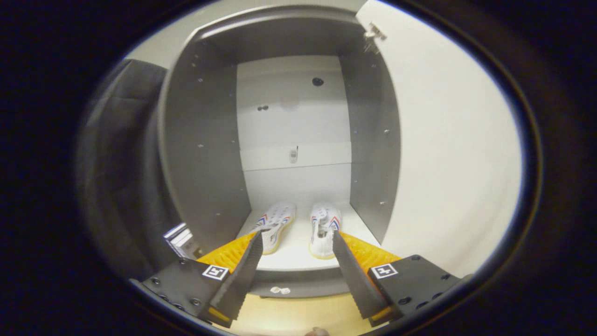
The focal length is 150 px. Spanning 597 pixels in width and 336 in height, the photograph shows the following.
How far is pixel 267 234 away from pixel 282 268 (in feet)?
0.264

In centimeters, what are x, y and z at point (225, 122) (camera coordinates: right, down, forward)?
(-20.3, -15.5, 34.6)

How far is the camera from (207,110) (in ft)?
0.841

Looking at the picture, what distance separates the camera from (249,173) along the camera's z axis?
0.461 m

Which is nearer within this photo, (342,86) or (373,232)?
(373,232)

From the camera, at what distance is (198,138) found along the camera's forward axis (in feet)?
0.772

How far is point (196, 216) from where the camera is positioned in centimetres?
20.8

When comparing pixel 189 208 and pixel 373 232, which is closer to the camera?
pixel 189 208

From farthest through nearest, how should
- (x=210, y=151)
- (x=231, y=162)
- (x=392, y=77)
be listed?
(x=231, y=162)
(x=210, y=151)
(x=392, y=77)

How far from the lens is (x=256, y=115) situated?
418 mm

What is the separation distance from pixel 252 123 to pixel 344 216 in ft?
1.369

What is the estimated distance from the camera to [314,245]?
265 millimetres

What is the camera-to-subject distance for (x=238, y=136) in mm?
431

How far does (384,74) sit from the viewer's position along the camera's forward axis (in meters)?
0.176

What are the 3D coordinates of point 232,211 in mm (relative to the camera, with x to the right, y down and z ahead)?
(-176, 108, 344)

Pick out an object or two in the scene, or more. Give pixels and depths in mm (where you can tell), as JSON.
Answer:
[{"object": "small striped box", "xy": [179, 238]}, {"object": "shoe cabinet", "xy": [205, 154], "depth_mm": 261}, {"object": "small white scrap", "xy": [277, 290]}, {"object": "white bottom shelf", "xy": [294, 254], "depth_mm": 266}, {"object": "hinge", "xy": [373, 36]}, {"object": "dark cloth wall", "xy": [121, 163]}]

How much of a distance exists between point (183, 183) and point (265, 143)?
290 millimetres

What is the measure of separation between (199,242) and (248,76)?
53.4cm
